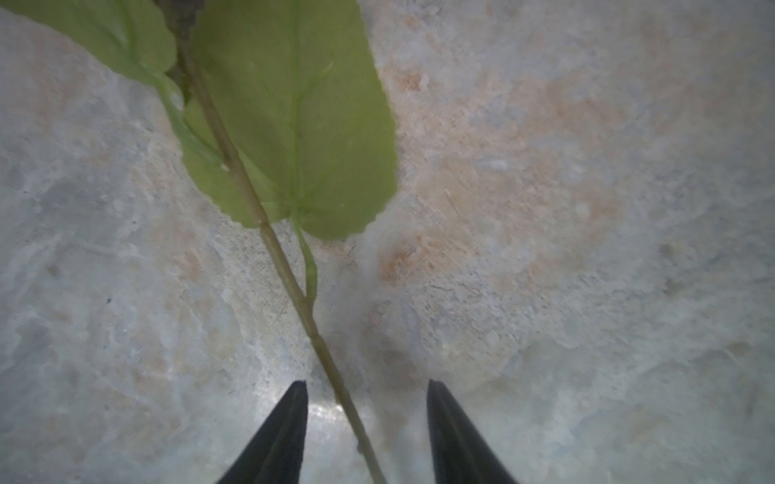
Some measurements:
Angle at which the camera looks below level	85°
